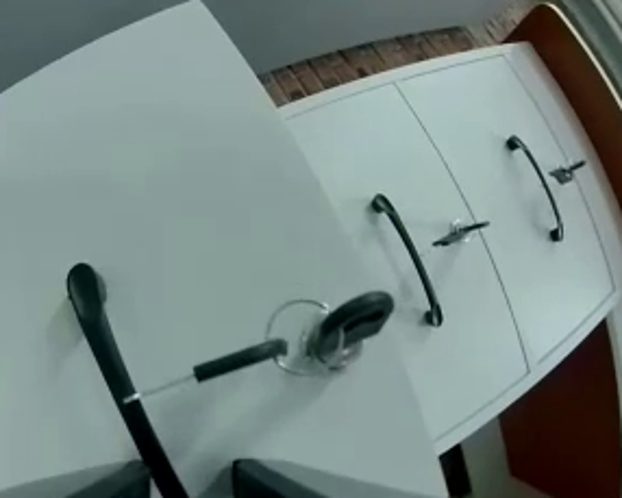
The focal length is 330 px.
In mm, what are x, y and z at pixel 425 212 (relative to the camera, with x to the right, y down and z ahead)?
(96, -31, 291)

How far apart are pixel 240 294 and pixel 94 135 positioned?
84 millimetres

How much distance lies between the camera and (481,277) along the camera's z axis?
0.295m

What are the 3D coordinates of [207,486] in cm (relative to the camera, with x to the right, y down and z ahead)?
(-3.2, 8.6, 9.7)

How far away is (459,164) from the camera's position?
31.4 centimetres

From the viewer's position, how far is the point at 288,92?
0.876 m

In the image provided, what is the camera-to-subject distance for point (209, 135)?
117 millimetres

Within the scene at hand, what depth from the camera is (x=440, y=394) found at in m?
0.264

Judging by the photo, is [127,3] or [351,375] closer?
[351,375]

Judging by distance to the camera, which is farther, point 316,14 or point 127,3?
point 316,14

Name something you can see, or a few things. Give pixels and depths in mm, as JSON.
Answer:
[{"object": "key", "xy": [336, 331], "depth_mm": 107}, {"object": "black handle", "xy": [127, 396], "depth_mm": 91}]

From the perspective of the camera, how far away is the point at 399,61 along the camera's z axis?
1002mm

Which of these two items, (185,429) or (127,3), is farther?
(127,3)

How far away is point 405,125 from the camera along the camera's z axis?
0.305 meters

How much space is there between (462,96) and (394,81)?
0.077 m

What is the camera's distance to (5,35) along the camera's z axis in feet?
0.944

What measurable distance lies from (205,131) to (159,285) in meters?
0.061

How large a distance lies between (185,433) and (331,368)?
0.057 m
